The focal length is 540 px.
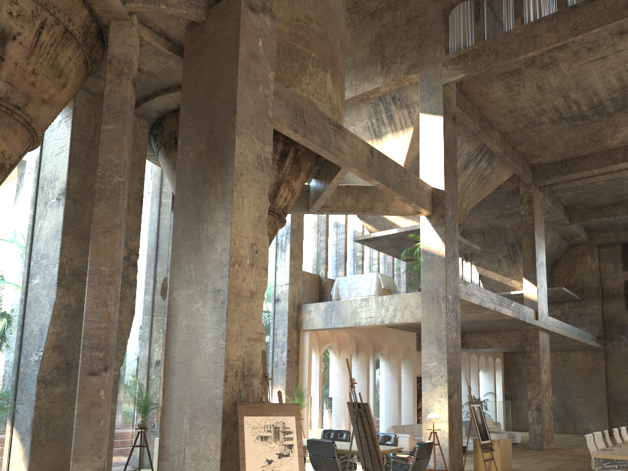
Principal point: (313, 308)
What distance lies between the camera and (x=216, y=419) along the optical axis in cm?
579

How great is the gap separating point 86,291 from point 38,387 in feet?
8.40

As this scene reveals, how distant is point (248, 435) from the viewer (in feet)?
18.0

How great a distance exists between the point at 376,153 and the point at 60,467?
305 inches

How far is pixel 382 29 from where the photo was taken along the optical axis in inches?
546

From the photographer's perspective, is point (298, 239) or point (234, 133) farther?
point (298, 239)

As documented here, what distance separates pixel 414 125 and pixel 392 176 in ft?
12.9

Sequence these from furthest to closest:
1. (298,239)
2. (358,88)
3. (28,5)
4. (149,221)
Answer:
(149,221) > (298,239) > (358,88) > (28,5)

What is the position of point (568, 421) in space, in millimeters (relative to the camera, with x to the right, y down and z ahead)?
(11800, 5216, 24957)

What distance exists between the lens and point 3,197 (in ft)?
68.9

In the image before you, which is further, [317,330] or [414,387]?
[414,387]

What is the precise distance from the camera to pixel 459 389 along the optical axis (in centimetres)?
1189

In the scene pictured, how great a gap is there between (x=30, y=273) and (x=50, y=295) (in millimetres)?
859

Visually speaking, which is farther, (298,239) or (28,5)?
(298,239)

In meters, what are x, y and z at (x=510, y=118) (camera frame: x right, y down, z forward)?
(5.50, -5.33, 15.09)

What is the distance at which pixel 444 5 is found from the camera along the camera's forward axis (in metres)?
12.8

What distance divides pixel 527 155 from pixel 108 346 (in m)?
15.5

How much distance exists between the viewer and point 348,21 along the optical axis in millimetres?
14538

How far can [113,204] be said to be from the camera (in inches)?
259

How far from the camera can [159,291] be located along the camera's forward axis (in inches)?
466

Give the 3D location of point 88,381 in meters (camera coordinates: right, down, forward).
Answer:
(-2.60, 0.84, 6.23)

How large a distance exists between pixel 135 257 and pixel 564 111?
40.0ft

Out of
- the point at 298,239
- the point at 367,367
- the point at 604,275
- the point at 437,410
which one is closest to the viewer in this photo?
the point at 437,410
